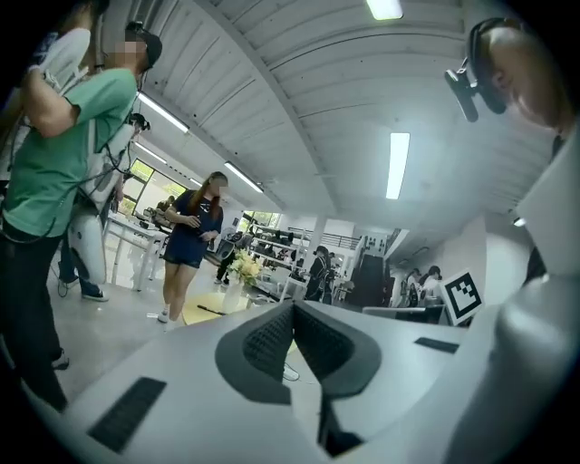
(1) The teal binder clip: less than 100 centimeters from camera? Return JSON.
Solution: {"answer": null}
(2) Which is nearer to us in this shot, the spot at pixel (x=348, y=130) or the flowers? Return JSON.
Solution: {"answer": "flowers"}
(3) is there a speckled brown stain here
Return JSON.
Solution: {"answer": false}
(4) is the spot at pixel (x=304, y=251) further away than 200 centimeters from cam
Return JSON.
Solution: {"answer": true}
